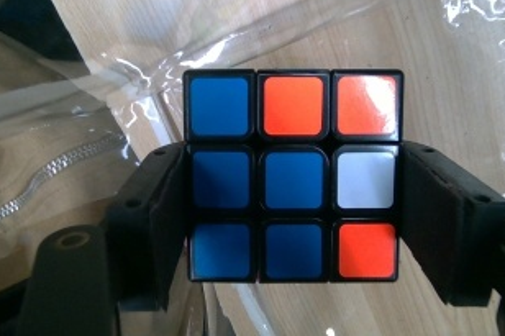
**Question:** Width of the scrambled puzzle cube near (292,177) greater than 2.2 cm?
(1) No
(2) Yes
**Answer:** 2

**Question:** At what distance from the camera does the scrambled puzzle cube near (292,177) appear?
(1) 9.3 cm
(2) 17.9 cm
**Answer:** 1

